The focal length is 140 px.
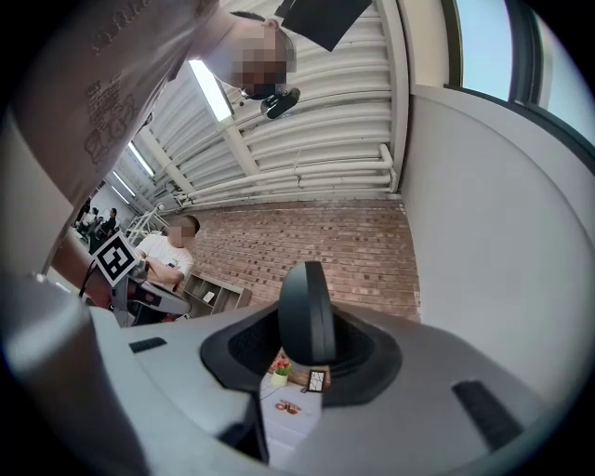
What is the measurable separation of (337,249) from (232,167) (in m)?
2.120

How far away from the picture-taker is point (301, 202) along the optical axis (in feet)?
5.959

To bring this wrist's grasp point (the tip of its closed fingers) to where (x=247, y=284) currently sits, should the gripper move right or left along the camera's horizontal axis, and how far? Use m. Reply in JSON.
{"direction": "left", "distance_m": 0.534}

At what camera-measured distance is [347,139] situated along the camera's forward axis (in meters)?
1.364

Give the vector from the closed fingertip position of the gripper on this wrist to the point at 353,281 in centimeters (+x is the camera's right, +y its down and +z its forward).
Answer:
(41.8, 32.8, 94.8)

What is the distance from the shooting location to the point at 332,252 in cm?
126.0

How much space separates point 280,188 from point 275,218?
0.390 meters

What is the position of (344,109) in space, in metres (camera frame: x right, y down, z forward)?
(0.437, -1.290, 1.142)

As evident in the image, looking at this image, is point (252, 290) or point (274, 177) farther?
point (274, 177)

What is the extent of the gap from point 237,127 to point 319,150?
43.75 inches

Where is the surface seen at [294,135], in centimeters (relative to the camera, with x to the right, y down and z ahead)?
(-9.7, -118.9, 149.7)

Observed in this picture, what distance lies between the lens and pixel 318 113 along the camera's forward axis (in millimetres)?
1232

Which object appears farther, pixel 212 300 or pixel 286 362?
pixel 212 300

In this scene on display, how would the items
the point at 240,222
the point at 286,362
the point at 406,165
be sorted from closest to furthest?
the point at 286,362 < the point at 406,165 < the point at 240,222

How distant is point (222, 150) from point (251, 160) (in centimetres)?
57.1

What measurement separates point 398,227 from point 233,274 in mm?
1768

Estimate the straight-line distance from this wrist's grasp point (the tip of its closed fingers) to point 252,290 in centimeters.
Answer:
132.7

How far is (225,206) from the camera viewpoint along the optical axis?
2368 mm

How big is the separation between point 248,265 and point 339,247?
960 millimetres

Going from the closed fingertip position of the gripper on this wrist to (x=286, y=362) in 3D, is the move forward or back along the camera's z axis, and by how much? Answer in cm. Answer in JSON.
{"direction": "forward", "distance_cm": 60.0}

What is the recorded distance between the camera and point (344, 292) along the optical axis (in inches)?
40.25

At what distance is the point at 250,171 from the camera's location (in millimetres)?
1884

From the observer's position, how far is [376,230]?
1265mm

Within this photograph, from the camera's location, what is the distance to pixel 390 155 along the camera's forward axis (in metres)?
1.158

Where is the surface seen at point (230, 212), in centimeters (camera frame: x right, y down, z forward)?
(-121.4, -35.6, 220.1)

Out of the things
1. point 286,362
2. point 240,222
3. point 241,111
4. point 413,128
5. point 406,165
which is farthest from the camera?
point 240,222

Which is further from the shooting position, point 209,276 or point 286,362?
point 209,276
